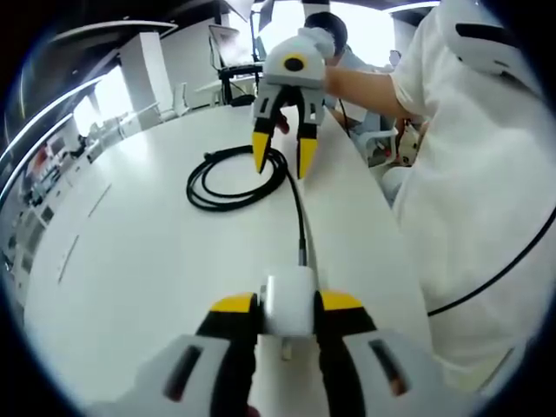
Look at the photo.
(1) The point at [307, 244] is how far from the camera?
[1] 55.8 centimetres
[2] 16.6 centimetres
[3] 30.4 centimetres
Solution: 2
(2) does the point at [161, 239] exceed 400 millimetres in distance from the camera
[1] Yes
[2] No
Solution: 2
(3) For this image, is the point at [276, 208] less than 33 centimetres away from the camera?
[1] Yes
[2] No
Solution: 1
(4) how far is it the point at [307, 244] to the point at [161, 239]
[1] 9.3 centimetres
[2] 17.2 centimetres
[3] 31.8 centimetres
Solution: 2
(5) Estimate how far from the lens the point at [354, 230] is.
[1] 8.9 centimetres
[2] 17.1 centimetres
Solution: 2
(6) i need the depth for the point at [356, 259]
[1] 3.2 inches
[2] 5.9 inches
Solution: 2
